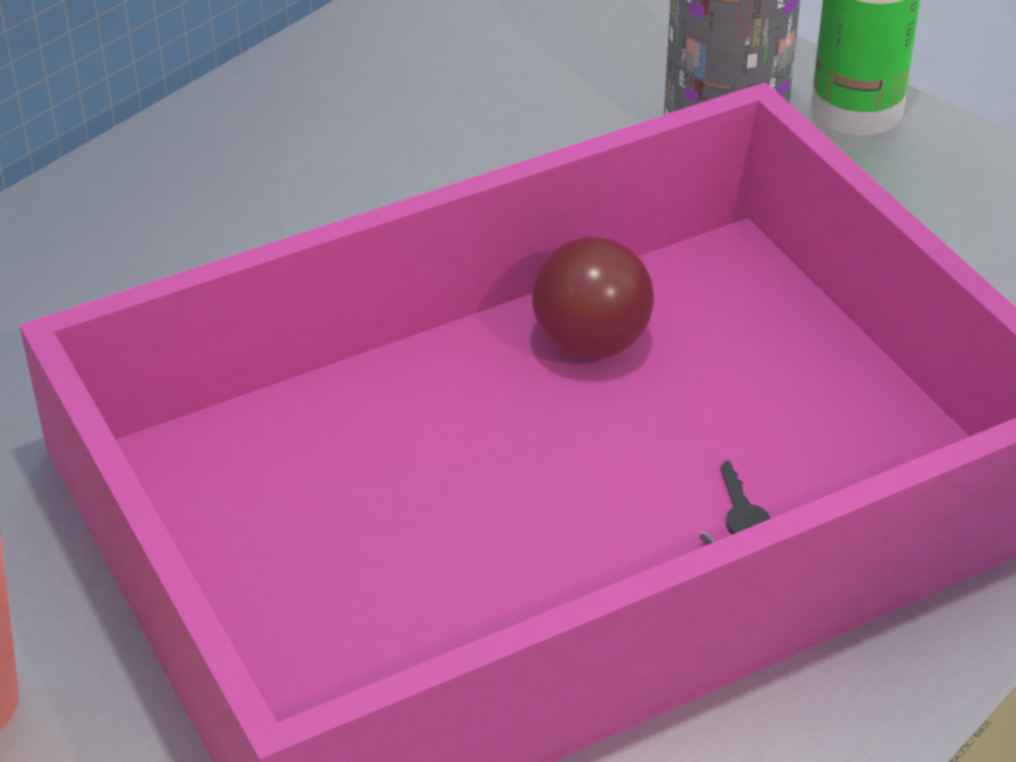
What's the camera's distance to the ball seen at <592, 298>? No need to be exact. Answer: 929 millimeters
How wide does the hand have to open to take the ball seen at <592, 298>? No need to be exact. Answer: 55 millimeters
